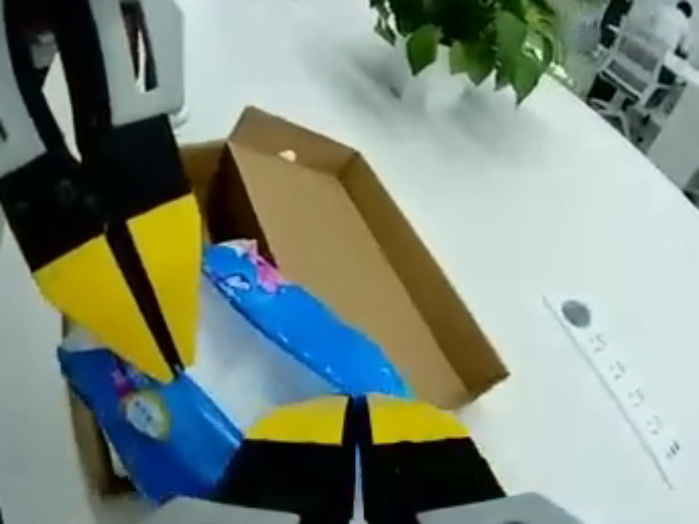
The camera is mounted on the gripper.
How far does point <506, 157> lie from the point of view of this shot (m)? Point <506, 157> sits about 0.651 m away.
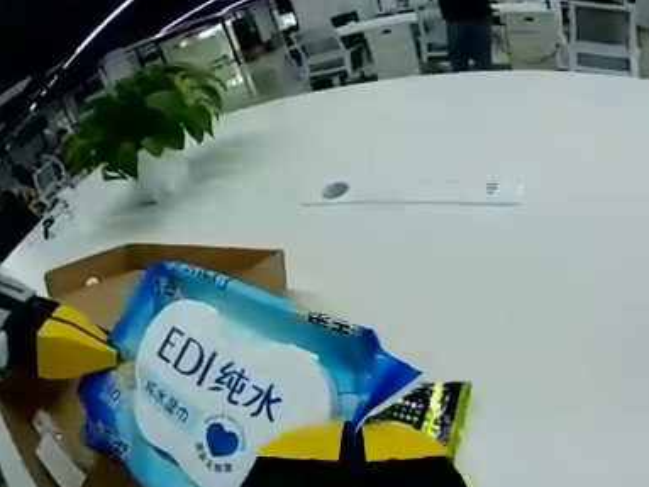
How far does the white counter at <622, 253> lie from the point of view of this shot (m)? The white counter at <622, 253> sits about 0.252 m away.
